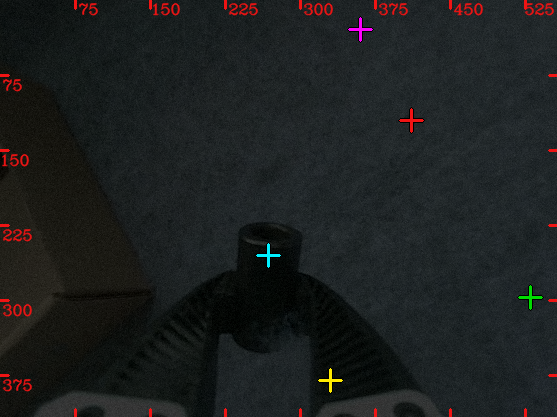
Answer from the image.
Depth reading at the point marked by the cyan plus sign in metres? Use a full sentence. Judging by eye, the point marked by the cyan plus sign is 0.105 meters from the camera.
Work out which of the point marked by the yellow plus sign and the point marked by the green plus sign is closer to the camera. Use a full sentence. When the point marked by the yellow plus sign and the point marked by the green plus sign are compared by distance to the camera, the closer is the point marked by the yellow plus sign.
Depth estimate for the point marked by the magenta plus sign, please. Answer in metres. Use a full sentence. From the lens, the point marked by the magenta plus sign is about 0.165 meters away.
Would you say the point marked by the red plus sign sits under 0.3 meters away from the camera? Yep.
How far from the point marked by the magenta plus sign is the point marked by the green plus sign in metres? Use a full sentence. A straight line from the point marked by the green plus sign to the point marked by the magenta plus sign would be 0.121 meters long.
